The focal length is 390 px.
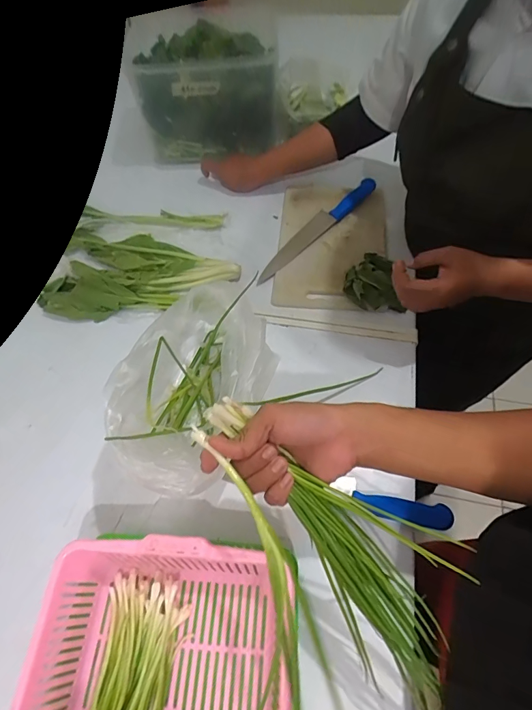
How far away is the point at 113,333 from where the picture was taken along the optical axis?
665 mm

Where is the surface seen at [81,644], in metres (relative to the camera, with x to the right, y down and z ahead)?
(-0.199, 0.312, 0.424)

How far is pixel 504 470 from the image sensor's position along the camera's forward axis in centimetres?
32.8

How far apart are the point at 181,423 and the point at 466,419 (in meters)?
0.369

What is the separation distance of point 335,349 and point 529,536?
0.359 meters

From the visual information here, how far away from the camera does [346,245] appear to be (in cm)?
75.0

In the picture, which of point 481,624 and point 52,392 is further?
point 52,392

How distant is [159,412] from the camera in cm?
55.7

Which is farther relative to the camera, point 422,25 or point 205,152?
point 205,152

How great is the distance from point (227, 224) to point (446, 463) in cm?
60.5

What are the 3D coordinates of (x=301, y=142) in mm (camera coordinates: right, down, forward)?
(69, -416, 771)

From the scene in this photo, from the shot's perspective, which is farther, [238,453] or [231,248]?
[231,248]

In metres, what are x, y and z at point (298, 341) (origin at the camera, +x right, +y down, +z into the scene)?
(0.052, -0.021, 0.630)

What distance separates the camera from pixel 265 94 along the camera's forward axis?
0.810 metres

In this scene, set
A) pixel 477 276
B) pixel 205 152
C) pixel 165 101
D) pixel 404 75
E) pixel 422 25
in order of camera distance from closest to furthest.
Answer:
pixel 477 276
pixel 422 25
pixel 404 75
pixel 165 101
pixel 205 152

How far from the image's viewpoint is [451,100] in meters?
0.457

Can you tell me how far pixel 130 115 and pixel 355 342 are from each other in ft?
2.273

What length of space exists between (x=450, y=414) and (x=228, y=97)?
76.2 cm

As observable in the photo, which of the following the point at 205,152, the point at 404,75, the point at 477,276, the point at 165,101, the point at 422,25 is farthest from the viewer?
the point at 205,152

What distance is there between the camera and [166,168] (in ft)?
2.953

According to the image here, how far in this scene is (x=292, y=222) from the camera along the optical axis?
76.8cm

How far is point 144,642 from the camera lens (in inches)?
16.55

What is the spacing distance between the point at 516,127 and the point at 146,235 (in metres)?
0.611
